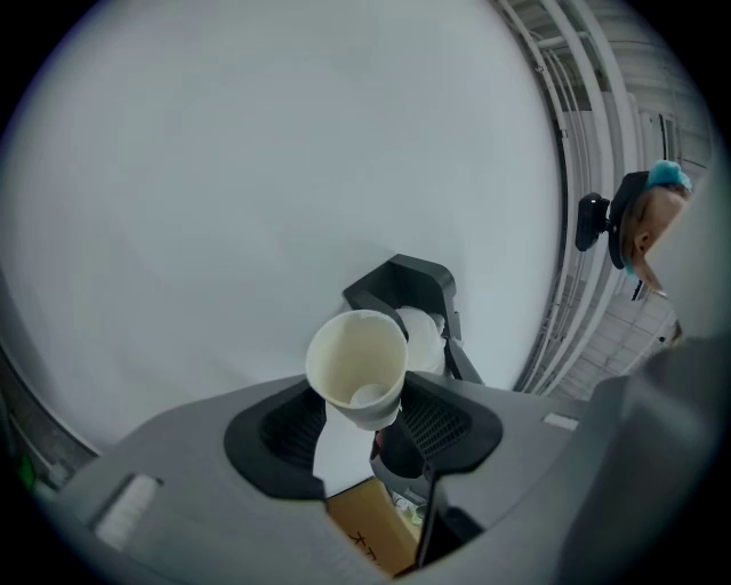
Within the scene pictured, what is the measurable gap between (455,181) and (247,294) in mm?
388

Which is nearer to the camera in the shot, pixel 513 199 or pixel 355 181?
pixel 355 181

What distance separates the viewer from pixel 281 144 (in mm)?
154

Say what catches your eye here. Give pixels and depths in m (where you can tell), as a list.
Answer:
- tube [356,363]
- holder [403,283]: 0.255 m

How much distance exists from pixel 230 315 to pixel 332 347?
7.25 inches

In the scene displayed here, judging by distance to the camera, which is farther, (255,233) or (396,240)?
(396,240)

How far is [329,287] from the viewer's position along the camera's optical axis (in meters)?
0.23

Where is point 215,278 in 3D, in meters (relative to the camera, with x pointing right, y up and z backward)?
(-0.176, 0.015, -0.165)

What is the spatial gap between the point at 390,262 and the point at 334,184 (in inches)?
5.23

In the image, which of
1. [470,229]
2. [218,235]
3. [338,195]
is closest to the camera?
[218,235]

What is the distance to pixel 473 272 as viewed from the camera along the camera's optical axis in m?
0.38

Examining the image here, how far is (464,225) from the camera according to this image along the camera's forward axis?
0.31m

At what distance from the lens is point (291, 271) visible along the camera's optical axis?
8.09 inches

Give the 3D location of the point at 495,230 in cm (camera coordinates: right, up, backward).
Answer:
(34.0, 15.9, -37.6)

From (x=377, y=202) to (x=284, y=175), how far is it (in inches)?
4.91

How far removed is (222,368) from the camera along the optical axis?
190 mm

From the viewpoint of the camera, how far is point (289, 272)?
205 millimetres

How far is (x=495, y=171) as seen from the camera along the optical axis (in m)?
0.32
